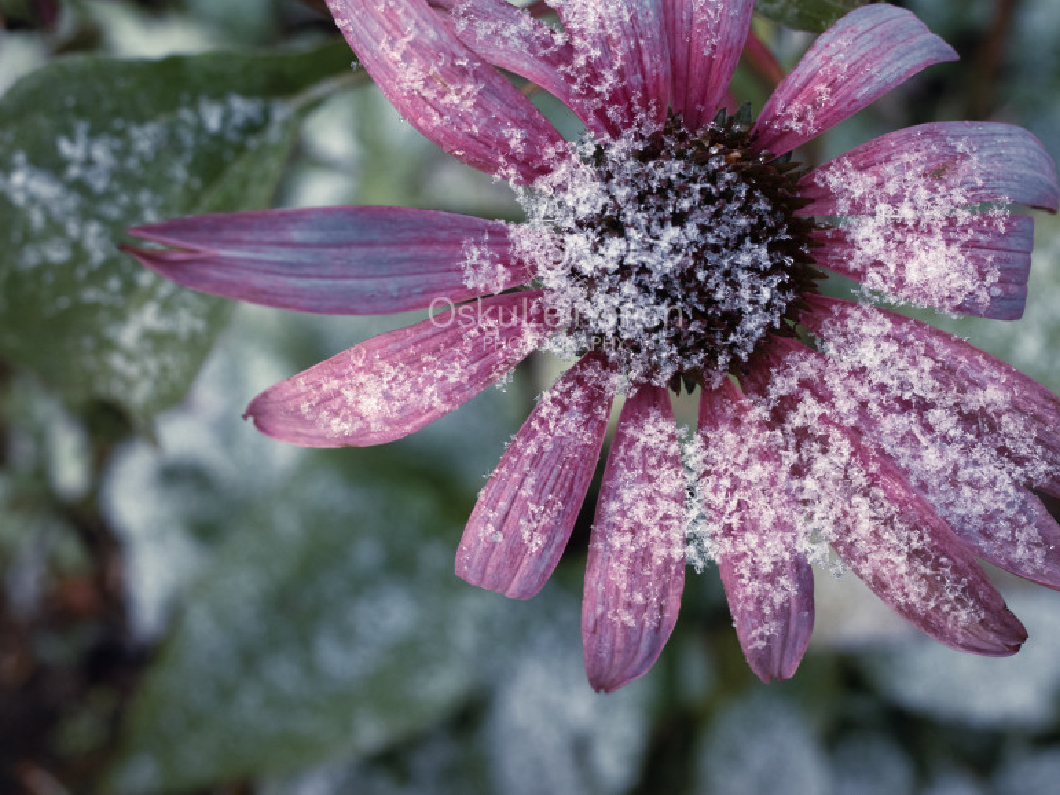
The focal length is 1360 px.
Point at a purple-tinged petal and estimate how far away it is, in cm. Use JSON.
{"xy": [336, 256], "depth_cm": 12.6}
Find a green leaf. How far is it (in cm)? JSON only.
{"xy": [74, 205], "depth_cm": 16.3}
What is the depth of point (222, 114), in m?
0.168
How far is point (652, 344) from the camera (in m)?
0.143
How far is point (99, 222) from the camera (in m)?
0.163
